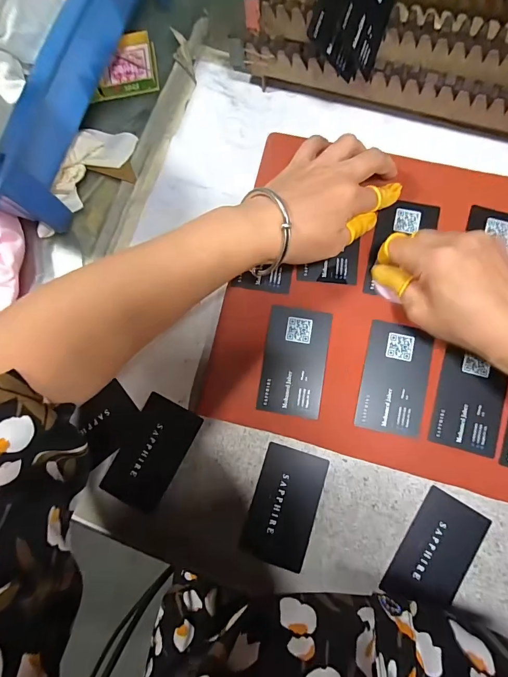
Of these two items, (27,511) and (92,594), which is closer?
(27,511)

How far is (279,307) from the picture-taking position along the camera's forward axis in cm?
29.9

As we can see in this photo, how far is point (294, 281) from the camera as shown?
30.3 cm

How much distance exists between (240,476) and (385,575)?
13.2 cm

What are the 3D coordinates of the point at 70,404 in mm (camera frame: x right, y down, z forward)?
(-118, 43, 229)

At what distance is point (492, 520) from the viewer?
27.4 centimetres

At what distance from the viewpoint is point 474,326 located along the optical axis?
0.762ft

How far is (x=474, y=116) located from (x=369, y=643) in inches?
14.83

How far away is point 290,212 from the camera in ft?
0.793

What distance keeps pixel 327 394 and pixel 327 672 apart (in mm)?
167

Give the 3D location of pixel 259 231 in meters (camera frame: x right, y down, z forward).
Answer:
(0.004, -0.070, 0.234)

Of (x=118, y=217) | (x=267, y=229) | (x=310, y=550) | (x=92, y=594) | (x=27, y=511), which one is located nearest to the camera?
(x=27, y=511)

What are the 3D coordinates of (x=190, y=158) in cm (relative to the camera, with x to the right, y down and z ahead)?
(-5.9, -16.8, 33.4)

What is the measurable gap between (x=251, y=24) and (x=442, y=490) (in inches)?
16.95

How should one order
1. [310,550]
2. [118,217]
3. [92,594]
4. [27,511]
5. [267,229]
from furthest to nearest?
[92,594] → [118,217] → [310,550] → [267,229] → [27,511]

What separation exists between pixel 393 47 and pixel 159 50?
23.7 cm

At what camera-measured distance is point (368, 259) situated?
0.988ft

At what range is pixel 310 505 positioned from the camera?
11.14 inches

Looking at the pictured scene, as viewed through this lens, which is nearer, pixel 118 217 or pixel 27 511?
pixel 27 511

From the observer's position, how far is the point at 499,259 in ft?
0.779

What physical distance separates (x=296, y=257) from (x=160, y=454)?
19.3cm

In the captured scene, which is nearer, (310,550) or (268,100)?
(310,550)

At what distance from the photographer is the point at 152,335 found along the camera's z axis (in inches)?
9.56
